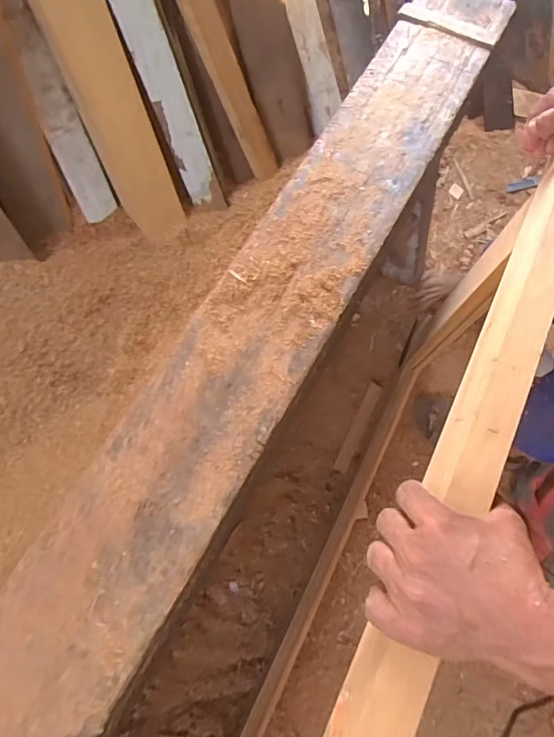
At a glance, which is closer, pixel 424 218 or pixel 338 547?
pixel 424 218

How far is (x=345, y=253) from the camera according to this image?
2.310ft

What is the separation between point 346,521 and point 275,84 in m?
1.019

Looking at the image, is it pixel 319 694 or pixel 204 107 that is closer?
pixel 204 107

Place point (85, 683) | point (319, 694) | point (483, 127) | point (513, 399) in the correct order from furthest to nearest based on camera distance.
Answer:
point (483, 127) → point (319, 694) → point (85, 683) → point (513, 399)

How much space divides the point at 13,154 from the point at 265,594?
102.7cm

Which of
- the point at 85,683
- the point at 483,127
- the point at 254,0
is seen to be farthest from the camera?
the point at 483,127

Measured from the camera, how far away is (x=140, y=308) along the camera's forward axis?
1158mm

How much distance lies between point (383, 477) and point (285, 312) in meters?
0.656

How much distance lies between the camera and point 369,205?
719 mm

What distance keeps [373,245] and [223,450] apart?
1.136 feet

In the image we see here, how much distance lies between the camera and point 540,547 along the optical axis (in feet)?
3.433

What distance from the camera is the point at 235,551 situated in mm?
1209

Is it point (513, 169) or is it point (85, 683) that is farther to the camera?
point (513, 169)

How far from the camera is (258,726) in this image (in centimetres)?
114.2

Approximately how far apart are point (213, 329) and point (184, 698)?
0.850 meters

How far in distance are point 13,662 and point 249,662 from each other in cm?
65.4

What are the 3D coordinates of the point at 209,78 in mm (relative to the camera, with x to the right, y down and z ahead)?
(-144, -625, 994)

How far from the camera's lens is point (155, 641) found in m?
0.635

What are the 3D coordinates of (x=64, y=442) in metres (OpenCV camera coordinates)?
(-0.388, 0.120, 1.058)

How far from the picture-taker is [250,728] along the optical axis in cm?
114.2

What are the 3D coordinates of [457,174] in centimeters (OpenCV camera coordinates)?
(53.3, -57.3, 132.5)

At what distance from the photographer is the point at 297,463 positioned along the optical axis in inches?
48.77
